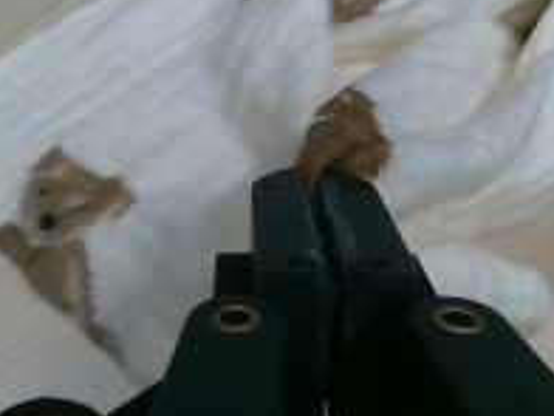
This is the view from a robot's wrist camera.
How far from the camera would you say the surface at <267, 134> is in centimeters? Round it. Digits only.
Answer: 19
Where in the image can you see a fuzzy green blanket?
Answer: not in frame
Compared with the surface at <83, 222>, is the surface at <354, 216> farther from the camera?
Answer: nope
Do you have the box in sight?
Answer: nope
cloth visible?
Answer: yep
